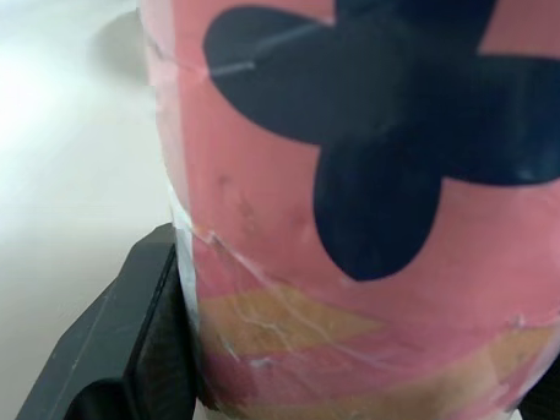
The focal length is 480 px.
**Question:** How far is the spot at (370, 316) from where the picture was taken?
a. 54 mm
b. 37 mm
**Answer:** a

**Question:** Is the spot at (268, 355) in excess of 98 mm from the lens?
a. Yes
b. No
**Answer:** b

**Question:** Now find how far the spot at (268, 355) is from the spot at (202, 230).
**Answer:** 17 mm

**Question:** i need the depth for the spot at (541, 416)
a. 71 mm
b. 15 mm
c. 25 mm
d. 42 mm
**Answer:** a

